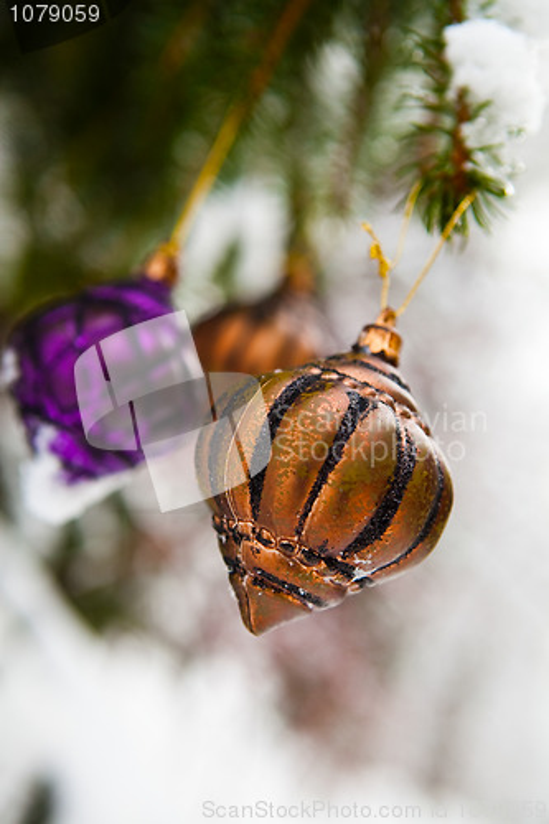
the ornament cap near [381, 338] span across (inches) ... 0.5
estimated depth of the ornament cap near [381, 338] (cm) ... 17.5
